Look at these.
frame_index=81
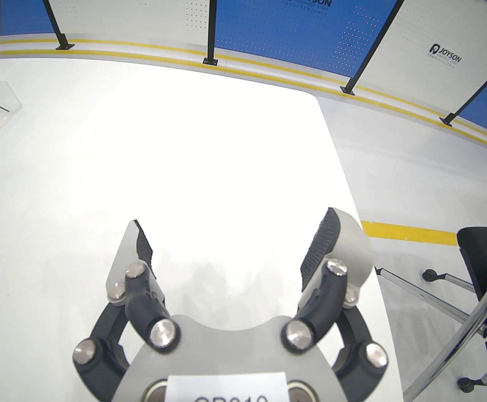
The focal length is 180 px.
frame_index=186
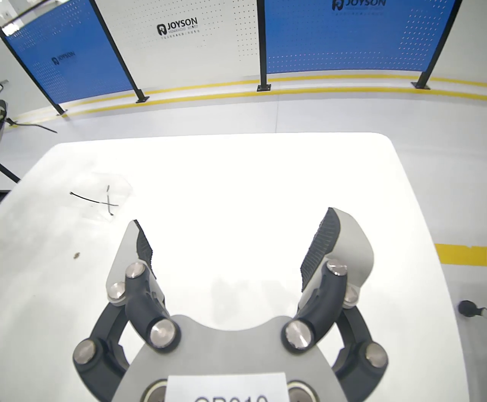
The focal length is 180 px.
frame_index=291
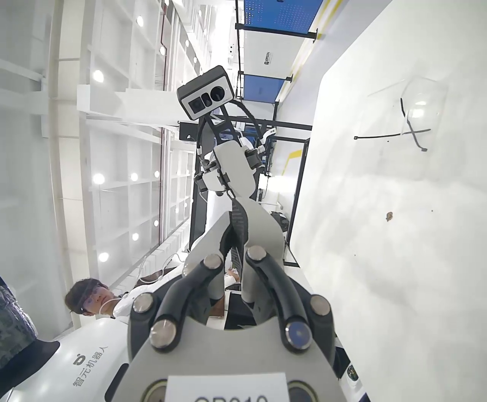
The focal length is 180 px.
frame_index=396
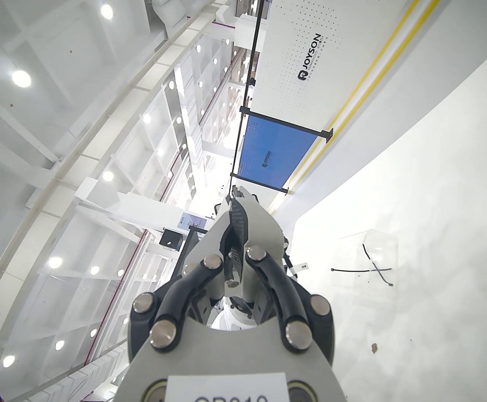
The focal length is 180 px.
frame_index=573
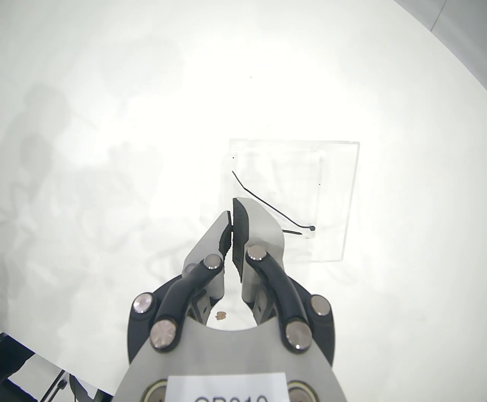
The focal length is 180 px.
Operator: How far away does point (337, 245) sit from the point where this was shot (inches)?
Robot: Around 7.5 inches.
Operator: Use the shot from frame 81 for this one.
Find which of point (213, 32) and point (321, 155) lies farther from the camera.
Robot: Point (213, 32) is further.
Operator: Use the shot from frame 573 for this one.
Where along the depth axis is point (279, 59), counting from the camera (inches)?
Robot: 6.1 inches from the camera.
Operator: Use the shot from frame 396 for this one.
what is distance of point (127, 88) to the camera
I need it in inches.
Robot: Approximately 119.4 inches.
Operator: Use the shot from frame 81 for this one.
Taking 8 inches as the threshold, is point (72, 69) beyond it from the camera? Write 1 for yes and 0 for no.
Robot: 1
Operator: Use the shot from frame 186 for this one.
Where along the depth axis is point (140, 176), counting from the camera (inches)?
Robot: 16.7 inches from the camera.
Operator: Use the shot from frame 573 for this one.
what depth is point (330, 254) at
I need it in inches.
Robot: About 7.6 inches.
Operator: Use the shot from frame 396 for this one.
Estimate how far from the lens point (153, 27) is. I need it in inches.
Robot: It's roughly 137.4 inches from the lens.
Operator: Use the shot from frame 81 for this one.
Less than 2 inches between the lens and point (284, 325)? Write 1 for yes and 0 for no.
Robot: 0
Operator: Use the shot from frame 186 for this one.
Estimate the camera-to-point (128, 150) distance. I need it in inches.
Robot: About 19.5 inches from the camera.
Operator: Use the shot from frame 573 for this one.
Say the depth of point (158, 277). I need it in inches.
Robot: Roughly 8.1 inches.
